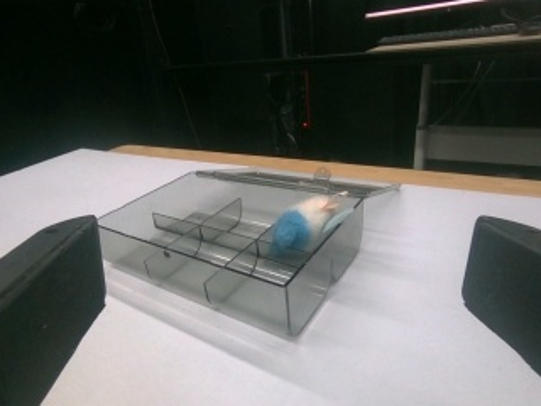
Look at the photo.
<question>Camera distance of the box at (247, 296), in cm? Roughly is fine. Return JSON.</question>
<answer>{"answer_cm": 22}</answer>
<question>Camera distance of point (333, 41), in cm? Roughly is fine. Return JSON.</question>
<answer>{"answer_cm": 180}</answer>
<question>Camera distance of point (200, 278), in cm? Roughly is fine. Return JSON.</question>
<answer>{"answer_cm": 23}</answer>
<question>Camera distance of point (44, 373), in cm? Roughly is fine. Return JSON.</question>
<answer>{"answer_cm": 6}</answer>
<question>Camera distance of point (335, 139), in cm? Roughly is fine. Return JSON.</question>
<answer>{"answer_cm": 218}</answer>
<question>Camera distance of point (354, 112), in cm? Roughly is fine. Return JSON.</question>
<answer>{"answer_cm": 205}</answer>
